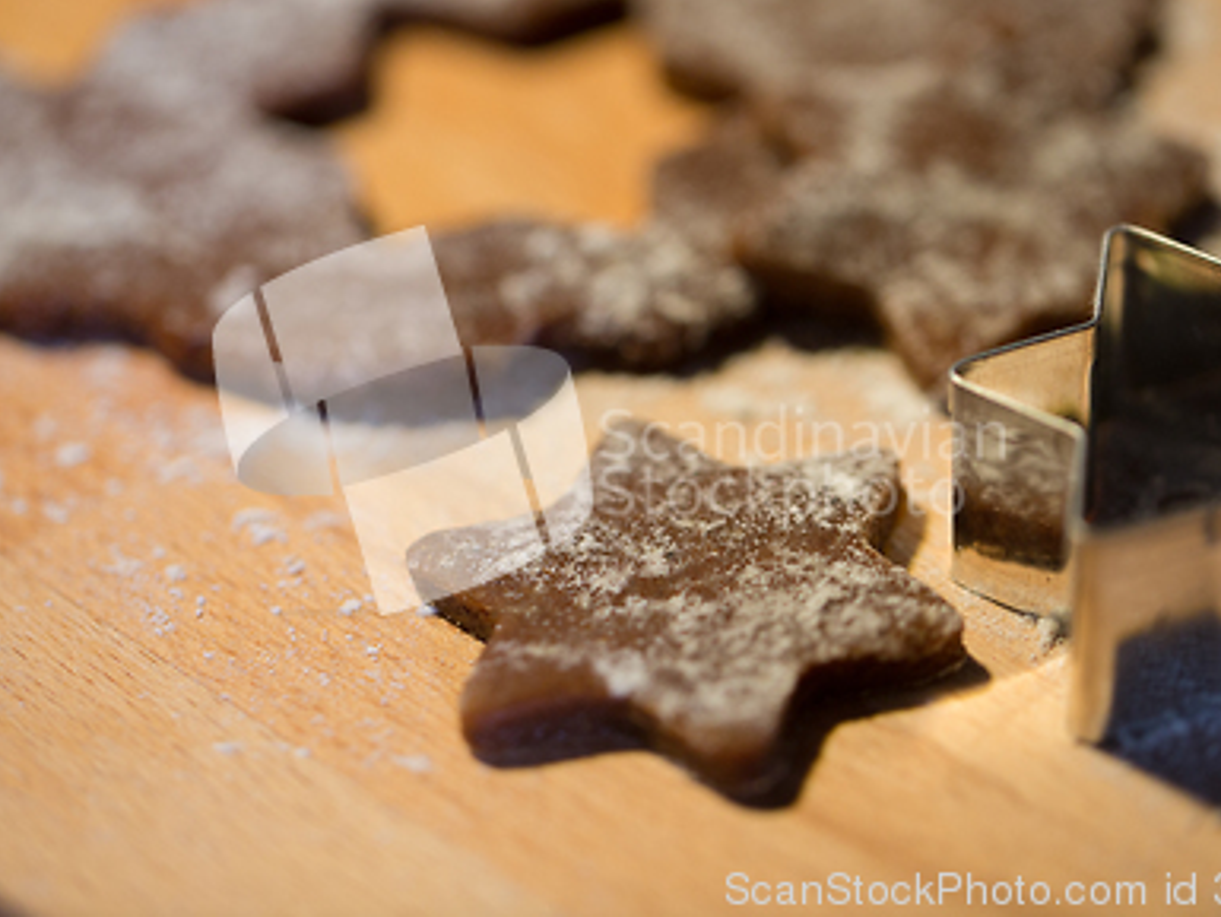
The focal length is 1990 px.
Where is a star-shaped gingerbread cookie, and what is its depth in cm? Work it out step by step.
Position in the image: (689, 610)
Endpoints: (448, 617), (930, 591)
Size in pixels = √((930 − 448)² + (617 − 591)²) = 483 px
Real size ≈ 5.3 cm
Distance from the camera = focal length × real size / size in pixels = 1990 × 5.3 / 483 = 21.8 cm
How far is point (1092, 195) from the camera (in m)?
0.27
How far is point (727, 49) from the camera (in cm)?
32.1
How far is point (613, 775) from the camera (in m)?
0.21
